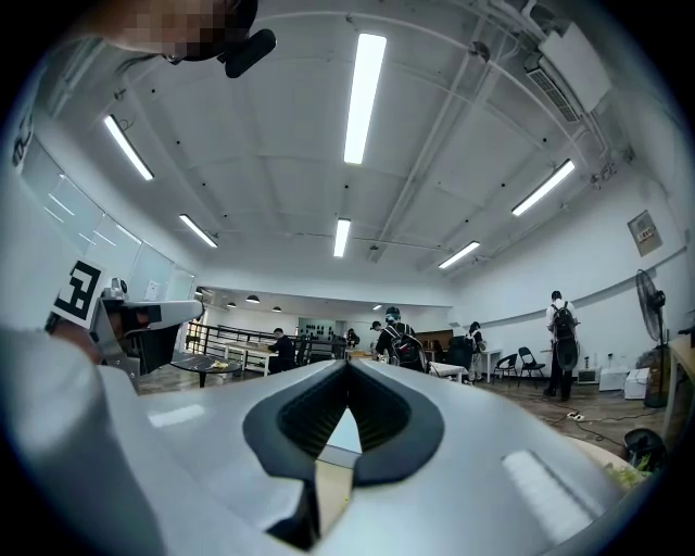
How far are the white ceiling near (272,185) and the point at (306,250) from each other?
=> 2.16 m
